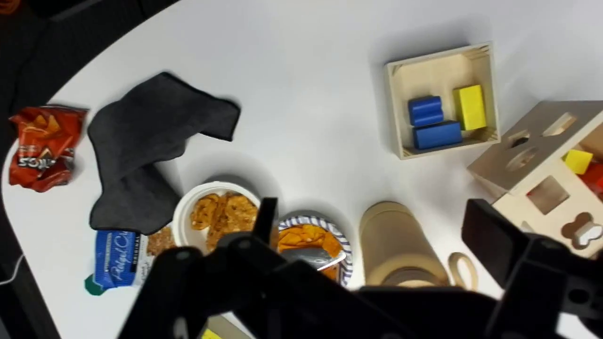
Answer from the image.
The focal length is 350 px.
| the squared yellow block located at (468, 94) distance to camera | 48.3 cm |
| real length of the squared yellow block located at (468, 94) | 5.9 cm |
